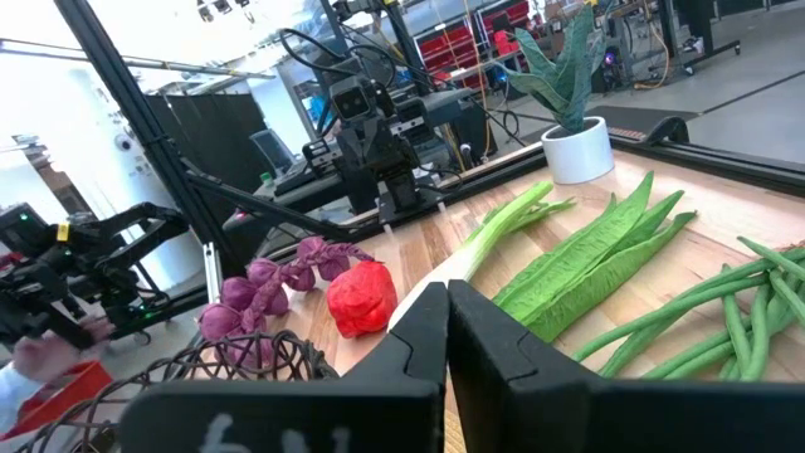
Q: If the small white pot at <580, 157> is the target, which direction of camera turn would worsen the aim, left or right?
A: left
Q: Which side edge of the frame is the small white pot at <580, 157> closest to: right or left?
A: right
